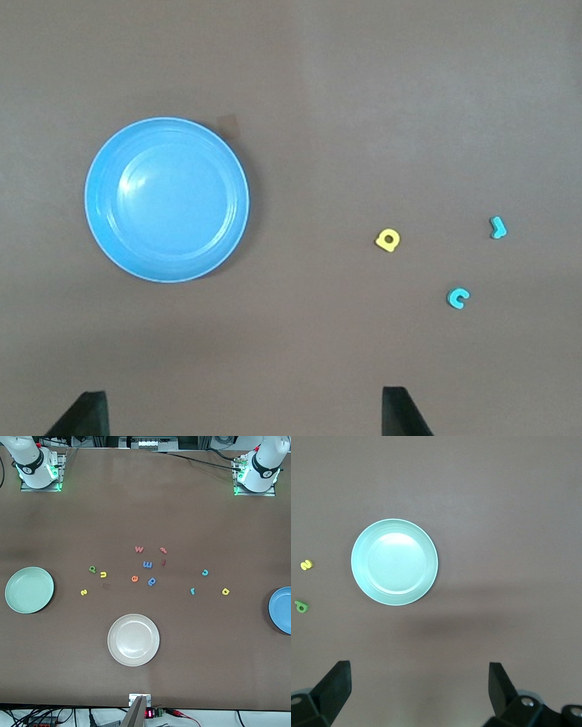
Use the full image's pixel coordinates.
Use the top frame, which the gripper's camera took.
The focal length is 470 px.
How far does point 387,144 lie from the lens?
22.47 inches

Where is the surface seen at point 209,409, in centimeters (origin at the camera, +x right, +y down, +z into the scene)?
(-10.6, 25.0, 59.6)

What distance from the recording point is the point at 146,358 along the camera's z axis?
59.1 cm

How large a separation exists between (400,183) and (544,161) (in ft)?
0.579

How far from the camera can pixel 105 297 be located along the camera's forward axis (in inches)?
23.05

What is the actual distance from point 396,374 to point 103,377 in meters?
0.378

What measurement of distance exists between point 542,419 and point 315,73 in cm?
52.4

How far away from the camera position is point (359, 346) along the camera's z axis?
0.589 metres

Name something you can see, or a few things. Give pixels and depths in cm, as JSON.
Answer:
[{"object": "blue plate", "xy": [167, 199], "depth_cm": 57.1}]

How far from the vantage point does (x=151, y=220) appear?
573 mm

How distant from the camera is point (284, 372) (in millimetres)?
592

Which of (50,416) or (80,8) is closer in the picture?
(80,8)

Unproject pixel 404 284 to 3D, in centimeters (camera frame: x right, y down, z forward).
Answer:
(14.2, 8.3, 58.3)

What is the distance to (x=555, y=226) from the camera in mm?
577

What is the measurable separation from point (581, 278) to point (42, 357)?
69.3 cm

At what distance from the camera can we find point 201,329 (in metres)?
0.588

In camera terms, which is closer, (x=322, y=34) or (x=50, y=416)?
(x=322, y=34)
